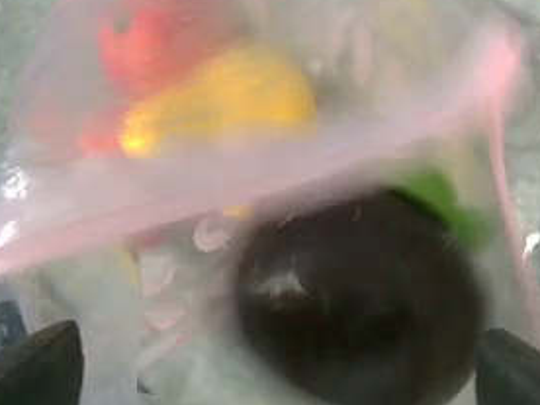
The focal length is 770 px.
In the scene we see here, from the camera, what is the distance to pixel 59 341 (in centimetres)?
14.1

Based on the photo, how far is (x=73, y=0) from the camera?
1.657 feet

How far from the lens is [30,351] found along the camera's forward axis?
5.06 inches

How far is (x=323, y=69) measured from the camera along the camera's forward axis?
0.35 m

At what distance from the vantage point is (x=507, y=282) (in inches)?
11.78

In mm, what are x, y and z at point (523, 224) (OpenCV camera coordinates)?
(99, 8, 298)

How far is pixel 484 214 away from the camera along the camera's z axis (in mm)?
305

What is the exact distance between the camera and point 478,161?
0.31 m

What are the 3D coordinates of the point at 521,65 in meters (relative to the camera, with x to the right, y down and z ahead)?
(0.097, -0.053, 0.297)

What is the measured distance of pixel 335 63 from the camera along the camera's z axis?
35.2cm

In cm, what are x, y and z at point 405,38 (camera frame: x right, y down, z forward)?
(5.8, -7.0, 33.0)

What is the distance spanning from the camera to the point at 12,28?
1.860 feet
